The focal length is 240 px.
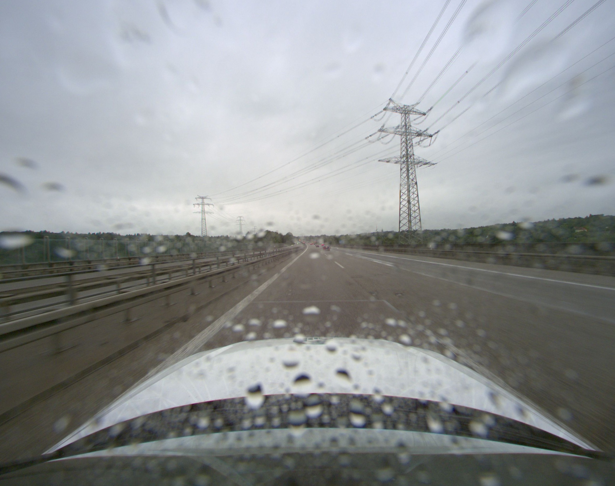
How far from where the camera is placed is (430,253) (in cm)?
3022

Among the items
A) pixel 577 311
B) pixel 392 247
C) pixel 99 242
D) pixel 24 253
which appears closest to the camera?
pixel 577 311

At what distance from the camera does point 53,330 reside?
314cm

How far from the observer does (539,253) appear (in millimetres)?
16556

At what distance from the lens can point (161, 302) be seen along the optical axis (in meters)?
6.44

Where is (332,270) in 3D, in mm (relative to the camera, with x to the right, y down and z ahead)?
(1477, 1618, 14553)

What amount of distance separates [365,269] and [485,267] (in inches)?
282

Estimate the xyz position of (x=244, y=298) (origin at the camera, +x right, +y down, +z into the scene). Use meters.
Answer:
(-1.85, 1.62, 7.26)

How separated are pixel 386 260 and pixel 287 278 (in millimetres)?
13490

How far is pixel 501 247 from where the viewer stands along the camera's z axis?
19.9 metres

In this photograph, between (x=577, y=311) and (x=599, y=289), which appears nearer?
(x=577, y=311)

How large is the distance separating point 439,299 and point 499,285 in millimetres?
3636

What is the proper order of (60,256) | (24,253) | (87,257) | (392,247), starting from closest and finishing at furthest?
(24,253), (60,256), (87,257), (392,247)

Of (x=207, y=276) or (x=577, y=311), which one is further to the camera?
(x=207, y=276)

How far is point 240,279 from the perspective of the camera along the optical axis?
1083 cm

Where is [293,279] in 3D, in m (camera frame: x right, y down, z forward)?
(-0.62, 1.63, 11.02)

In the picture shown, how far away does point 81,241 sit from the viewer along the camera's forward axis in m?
27.2

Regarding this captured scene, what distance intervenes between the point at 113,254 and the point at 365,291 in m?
35.7

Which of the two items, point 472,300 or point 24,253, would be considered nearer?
point 472,300

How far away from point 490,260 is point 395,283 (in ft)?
48.2

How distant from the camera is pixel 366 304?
6.21 m

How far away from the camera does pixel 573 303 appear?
232 inches

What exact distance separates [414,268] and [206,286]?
1184 cm
